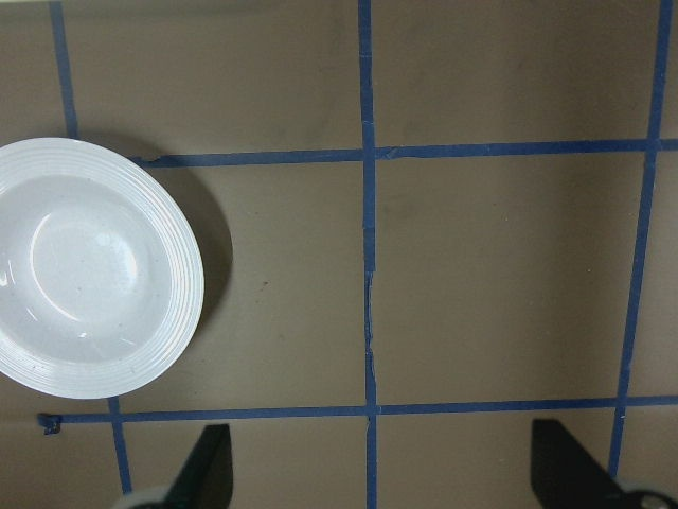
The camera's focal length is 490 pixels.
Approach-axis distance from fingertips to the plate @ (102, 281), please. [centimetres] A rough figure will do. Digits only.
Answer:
27
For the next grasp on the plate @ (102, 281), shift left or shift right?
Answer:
left
